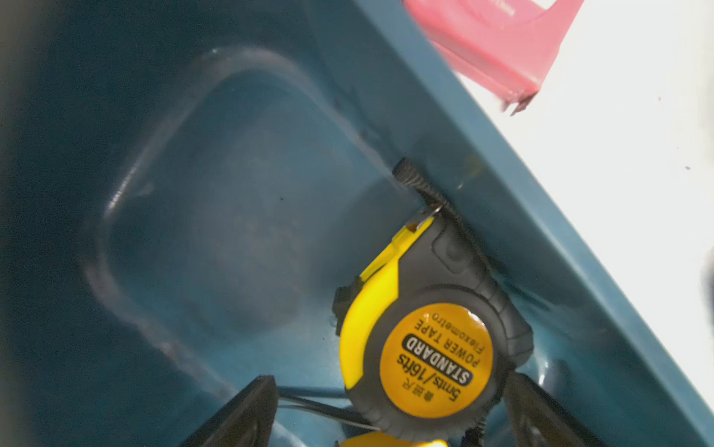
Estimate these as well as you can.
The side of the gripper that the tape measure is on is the right.
